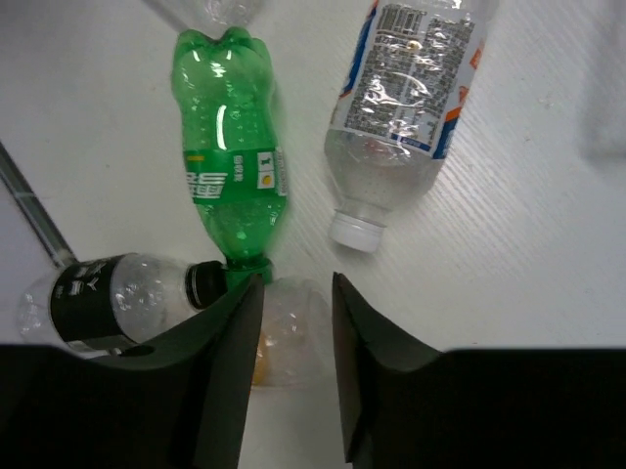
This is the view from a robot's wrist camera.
Question: Give the pixel coordinates of a black-label bottle.
Answer: x=93, y=294

Question: Where in the image can you see the green bottle?
Answer: x=232, y=166

Question: How far apart, point to point, are the orange-label bottle @ x=285, y=337 and the point at x=179, y=59 (centimetres)? Write numbers in words.
Answer: Seventeen centimetres.

Question: In this image, is the point at x=376, y=116 over 40 centimetres away from the camera?
Answer: No.

Question: What's the distance from my viewpoint to the white-capped bottle (centimetres)? Write numbers in words.
Answer: Nineteen centimetres.

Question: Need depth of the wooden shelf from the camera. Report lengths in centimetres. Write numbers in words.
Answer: Not visible.

